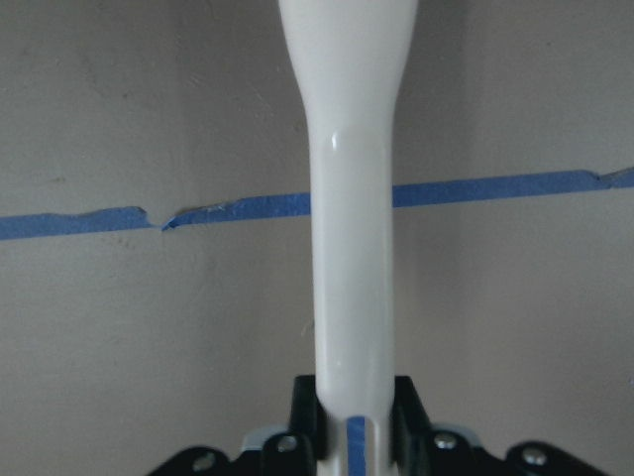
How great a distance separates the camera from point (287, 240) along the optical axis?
0.20 metres

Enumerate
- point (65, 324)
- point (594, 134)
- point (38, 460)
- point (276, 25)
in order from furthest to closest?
point (38, 460)
point (65, 324)
point (594, 134)
point (276, 25)

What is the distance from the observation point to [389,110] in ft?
0.42

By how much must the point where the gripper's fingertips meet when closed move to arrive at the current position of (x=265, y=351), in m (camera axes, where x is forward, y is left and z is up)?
(0.062, 0.037, 0.004)

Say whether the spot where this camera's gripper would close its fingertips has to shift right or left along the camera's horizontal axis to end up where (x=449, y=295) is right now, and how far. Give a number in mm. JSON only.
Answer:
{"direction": "right", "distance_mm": 49}

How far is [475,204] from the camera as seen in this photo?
0.20 metres

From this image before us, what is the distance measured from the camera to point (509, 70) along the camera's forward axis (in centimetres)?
17.6

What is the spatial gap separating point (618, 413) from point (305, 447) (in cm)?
22.5

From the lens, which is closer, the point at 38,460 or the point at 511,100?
the point at 511,100

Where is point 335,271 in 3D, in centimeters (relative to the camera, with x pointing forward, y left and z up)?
(12.7, -0.5, -0.9)

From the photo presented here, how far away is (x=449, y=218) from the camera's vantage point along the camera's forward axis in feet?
0.65

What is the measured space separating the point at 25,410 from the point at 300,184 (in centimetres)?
17.9

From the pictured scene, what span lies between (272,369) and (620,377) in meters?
0.18

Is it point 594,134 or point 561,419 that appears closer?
point 594,134

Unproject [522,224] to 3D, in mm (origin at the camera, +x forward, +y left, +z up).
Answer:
(202, -90, 7)

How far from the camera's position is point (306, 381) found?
153 millimetres

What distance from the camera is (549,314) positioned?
0.732 feet

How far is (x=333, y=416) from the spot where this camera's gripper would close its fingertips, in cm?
3.0

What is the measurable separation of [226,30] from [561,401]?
24.4cm

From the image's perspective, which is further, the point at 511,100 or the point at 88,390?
the point at 88,390

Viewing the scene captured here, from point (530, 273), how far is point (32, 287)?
224 mm

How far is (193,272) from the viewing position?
0.20 metres

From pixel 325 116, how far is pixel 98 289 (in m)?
0.14

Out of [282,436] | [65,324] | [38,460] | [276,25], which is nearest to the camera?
[282,436]

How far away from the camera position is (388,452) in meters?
0.14

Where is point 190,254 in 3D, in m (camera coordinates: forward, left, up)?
(0.199, 0.055, -0.006)

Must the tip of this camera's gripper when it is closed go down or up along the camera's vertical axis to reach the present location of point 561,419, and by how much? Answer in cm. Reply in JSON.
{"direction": "down", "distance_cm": 4.1}
